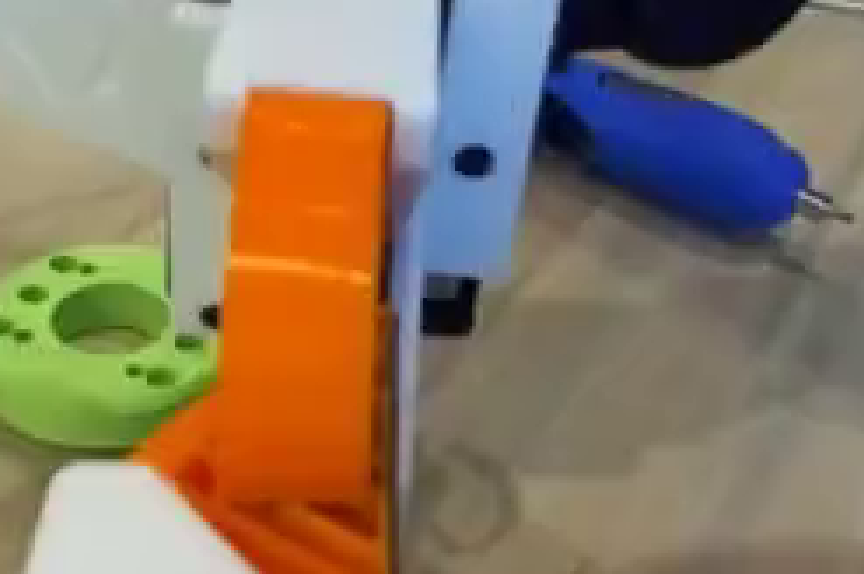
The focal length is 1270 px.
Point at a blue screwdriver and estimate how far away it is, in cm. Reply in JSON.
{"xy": [683, 152], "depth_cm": 51.6}
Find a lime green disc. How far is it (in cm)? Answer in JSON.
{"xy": [92, 365], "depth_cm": 39.8}
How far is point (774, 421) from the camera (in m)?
0.441
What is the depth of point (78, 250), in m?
0.445
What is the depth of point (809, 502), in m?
0.411
